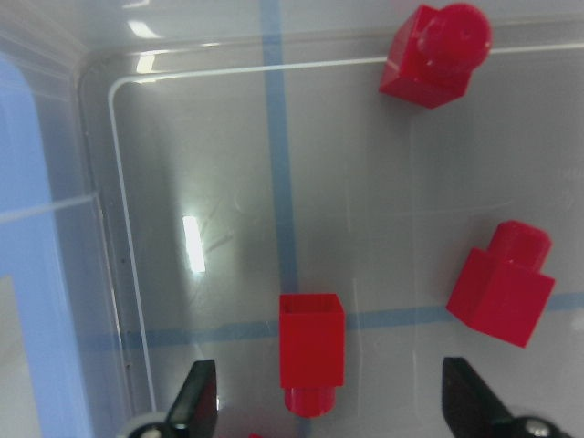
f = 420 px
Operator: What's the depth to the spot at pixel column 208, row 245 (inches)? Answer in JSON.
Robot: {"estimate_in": 9}
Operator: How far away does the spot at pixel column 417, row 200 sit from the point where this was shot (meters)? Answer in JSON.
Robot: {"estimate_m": 0.22}
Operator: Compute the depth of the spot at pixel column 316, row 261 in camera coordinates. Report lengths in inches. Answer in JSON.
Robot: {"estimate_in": 9}
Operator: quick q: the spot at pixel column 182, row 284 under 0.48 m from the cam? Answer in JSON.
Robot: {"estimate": true}
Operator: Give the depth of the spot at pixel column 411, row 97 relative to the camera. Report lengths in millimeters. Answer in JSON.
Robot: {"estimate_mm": 205}
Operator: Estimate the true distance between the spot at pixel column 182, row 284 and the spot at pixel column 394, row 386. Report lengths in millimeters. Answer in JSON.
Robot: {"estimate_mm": 132}
